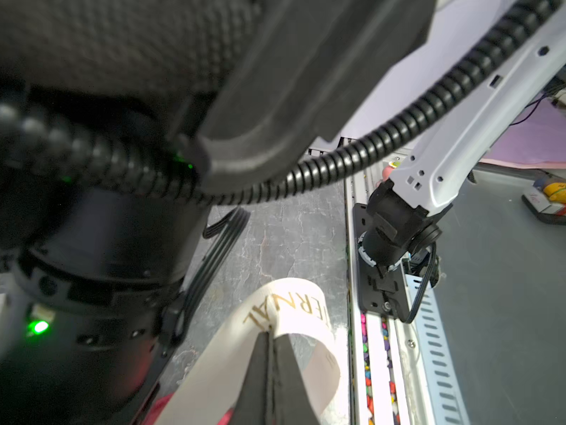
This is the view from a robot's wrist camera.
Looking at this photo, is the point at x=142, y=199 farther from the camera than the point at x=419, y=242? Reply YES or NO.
NO
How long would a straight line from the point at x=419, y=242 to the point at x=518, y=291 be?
24.7 centimetres
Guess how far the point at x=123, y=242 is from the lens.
6.5 centimetres
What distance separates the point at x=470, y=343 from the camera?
35.0 centimetres
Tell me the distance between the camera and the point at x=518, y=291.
41.1 centimetres
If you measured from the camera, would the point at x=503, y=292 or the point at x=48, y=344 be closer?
the point at x=48, y=344
